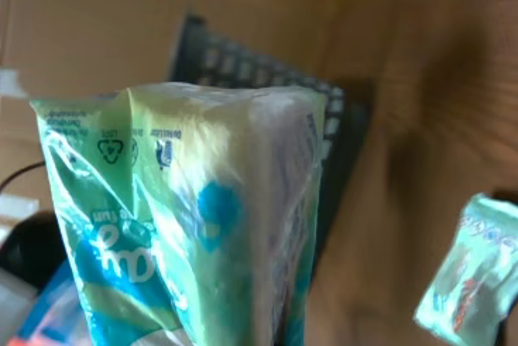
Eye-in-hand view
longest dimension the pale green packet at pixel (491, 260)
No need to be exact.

Probably 111 mm.

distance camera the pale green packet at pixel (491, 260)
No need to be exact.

328 mm, roughly.

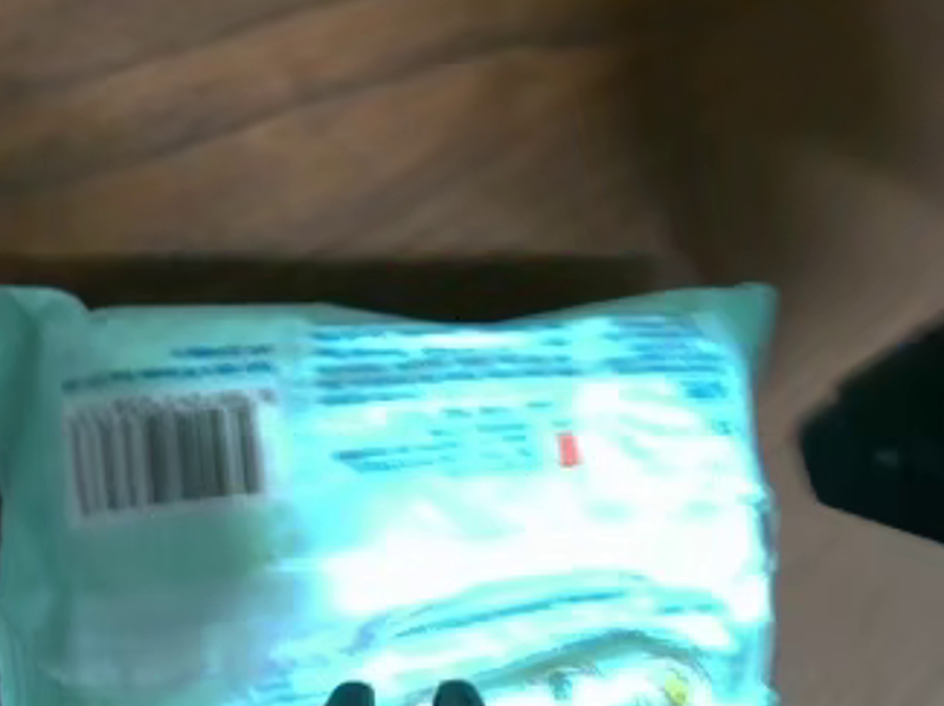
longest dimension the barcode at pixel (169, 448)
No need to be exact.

Probably 23 mm.

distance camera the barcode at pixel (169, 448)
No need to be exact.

115 mm, roughly.

